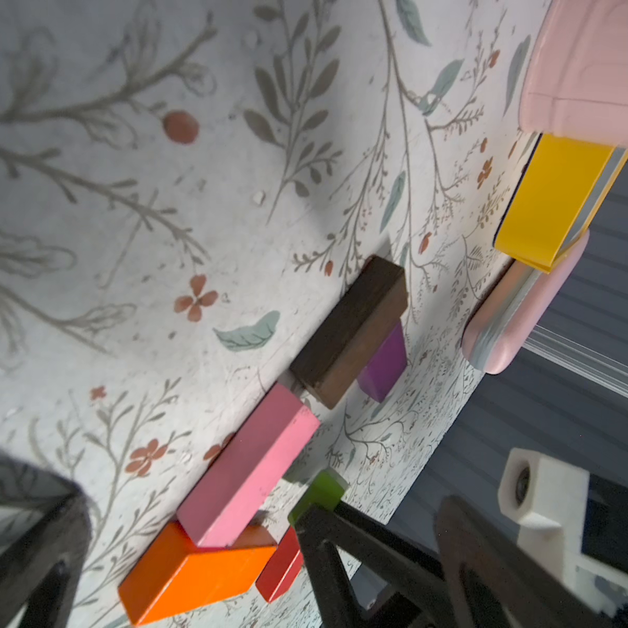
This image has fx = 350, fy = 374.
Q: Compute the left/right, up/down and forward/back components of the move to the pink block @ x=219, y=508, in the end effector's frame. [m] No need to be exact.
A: 0.02 metres left; 0.03 metres down; 0.02 metres forward
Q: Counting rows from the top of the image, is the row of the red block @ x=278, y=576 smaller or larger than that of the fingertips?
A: larger
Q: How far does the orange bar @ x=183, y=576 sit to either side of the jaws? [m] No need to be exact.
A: 0.03 metres left
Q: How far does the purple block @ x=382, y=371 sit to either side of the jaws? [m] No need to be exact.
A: 0.06 metres right
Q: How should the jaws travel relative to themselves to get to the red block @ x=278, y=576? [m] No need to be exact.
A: 0.01 metres right; 0.16 metres down; 0.07 metres forward
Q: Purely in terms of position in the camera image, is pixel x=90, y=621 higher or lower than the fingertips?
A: lower
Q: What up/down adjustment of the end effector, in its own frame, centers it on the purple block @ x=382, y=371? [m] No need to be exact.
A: 0.02 metres down
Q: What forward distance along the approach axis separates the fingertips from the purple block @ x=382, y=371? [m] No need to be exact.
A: 0.09 metres
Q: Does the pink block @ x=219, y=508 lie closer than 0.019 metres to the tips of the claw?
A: no
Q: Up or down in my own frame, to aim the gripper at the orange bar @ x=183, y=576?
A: down
